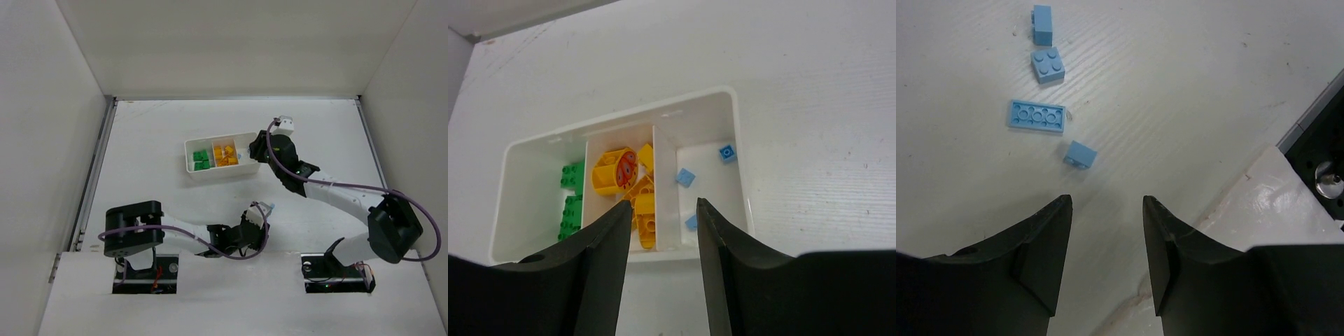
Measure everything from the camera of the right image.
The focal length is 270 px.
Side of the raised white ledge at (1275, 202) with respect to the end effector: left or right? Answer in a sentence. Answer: The side of the gripper that the raised white ledge at (1275, 202) is on is the right.
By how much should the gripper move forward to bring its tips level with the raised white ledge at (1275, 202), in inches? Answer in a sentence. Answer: Along the gripper's pointing direction, the raised white ledge at (1275, 202) lies ahead of the fingertips by 1.0 in.
